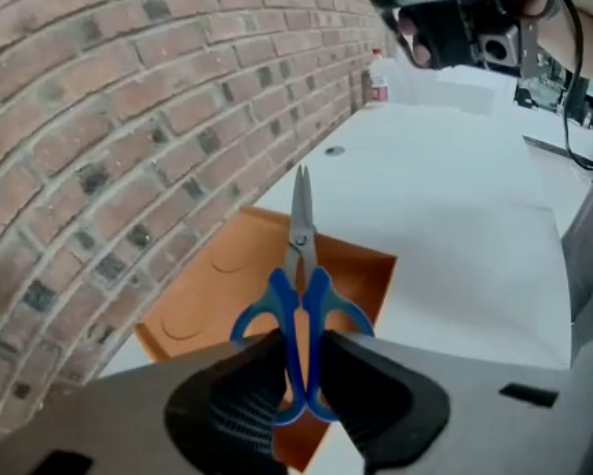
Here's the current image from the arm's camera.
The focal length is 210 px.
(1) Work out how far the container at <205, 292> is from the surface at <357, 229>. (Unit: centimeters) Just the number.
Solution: 26.1
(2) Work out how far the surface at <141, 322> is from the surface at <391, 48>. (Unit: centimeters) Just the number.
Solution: 153.6
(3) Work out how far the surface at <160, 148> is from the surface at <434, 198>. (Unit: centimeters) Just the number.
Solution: 49.4
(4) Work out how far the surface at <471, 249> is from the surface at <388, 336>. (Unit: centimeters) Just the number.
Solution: 19.8
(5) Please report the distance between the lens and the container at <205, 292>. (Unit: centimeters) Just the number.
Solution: 24.7
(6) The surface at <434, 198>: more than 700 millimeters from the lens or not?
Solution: No.
